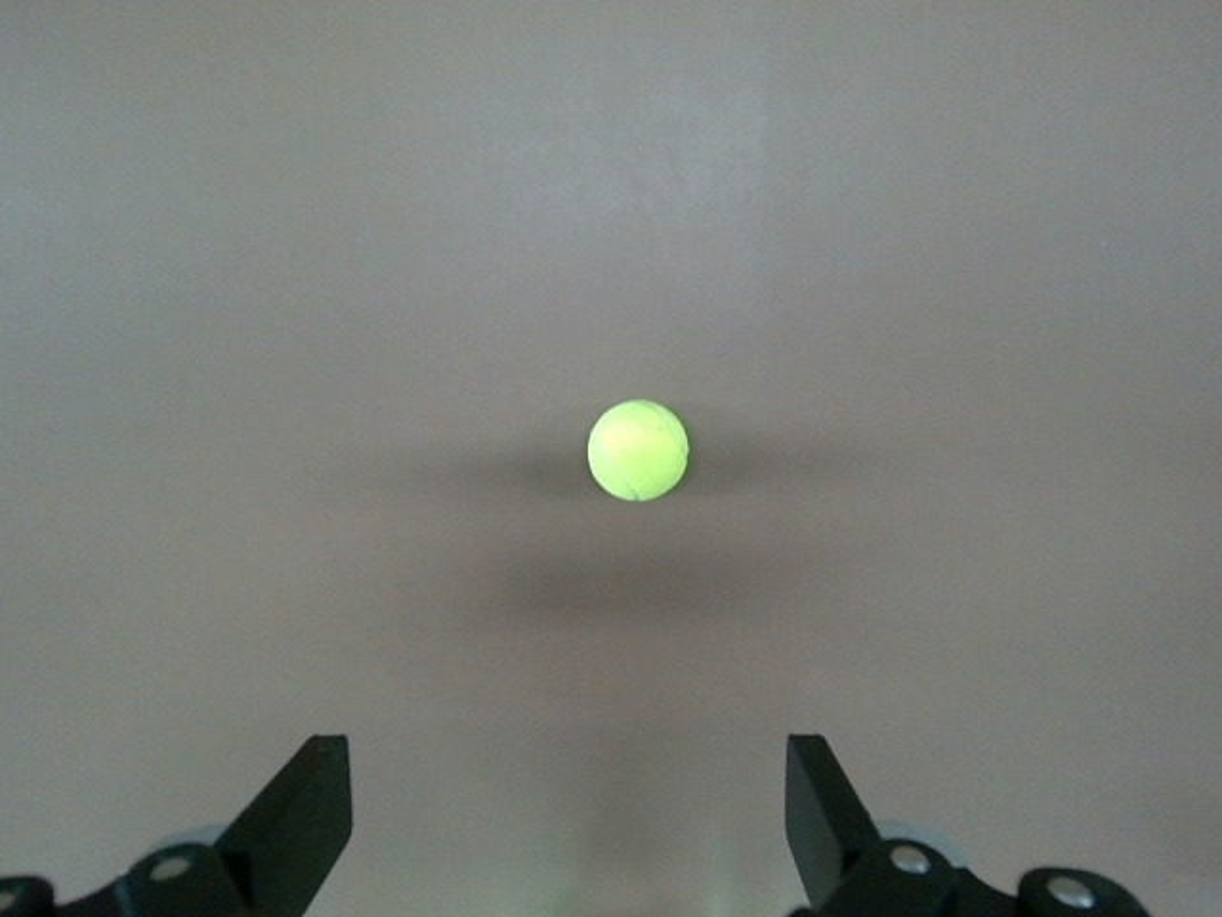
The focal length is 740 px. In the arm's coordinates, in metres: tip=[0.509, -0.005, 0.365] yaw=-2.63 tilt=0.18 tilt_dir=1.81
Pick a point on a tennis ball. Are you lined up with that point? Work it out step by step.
Tennis ball: at (638, 440)
Spot straight below the gripper: (624, 433)
Gap right in the picture ≈ 0.008 m
Gap up in the picture ≈ -0.004 m
Picture right, in the arm's axes = (cos(yaw), sin(yaw)) = (cos(-2.63), sin(-2.63)) = (-0.872, -0.490)
Picture up, in the arm's axes = (-sin(yaw), cos(yaw)) = (0.490, -0.872)
Move = gap right × picture right + gap up × picture up = 0.008 × (-0.872, -0.490) + (-0.004) × (0.490, -0.872) = (-0.009, 0.000) m
Target = tip + move = (0.509, -0.005) + (-0.009, 0.000) = (0.500, -0.005) m
Distance to move = √((-0.009)² + 0.000²) = 0.009 m
Lined up (within 0.02 m)? 0.009 < 0.02, so yes
